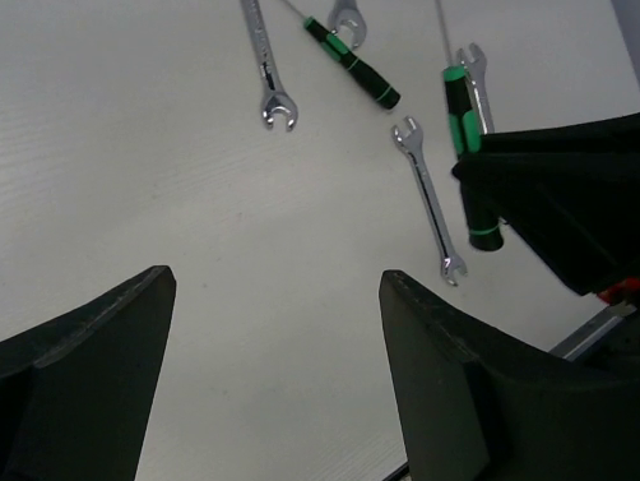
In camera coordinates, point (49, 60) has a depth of 0.293 metres.
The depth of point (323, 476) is 0.362 metres.
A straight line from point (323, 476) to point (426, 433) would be 0.290 metres long.
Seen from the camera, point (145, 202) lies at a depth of 0.316 metres.
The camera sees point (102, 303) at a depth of 0.108 metres.
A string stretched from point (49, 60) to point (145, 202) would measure 0.104 metres.
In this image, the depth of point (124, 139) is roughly 0.312 metres.
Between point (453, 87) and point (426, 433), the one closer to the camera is point (426, 433).
